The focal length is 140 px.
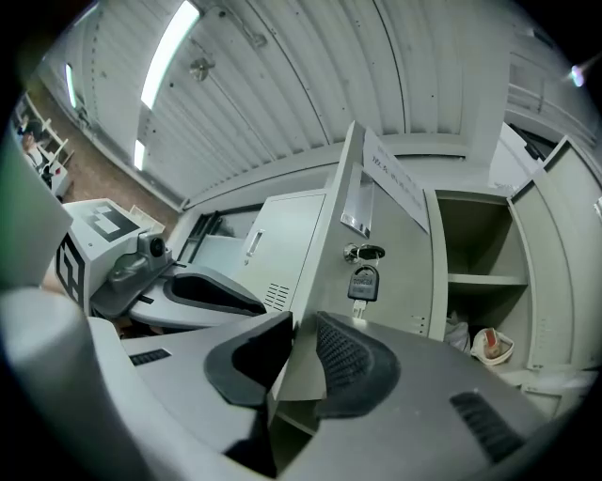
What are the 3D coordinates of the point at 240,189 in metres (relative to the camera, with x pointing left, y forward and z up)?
(0.968, 2.031, 0.793)

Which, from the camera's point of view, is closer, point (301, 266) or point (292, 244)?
point (301, 266)

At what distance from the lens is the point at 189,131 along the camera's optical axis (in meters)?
1.415

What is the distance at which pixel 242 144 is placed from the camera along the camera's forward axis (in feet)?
5.032

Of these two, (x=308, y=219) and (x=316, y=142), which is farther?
(x=316, y=142)

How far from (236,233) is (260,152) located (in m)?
1.207

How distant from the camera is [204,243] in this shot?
251.4 cm

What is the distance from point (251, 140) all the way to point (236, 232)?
1316mm

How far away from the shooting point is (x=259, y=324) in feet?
0.263

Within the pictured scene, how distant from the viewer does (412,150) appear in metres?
0.886

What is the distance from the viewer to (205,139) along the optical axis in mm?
1524

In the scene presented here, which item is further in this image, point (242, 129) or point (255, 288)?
point (242, 129)

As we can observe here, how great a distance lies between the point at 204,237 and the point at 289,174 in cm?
230.4

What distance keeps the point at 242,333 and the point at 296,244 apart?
1.121 ft

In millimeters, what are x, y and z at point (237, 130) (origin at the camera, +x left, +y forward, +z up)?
(771, 1345, 1300)

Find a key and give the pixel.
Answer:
(362, 281)

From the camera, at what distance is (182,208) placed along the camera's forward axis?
351.5cm

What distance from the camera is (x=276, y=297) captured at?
35.3 centimetres
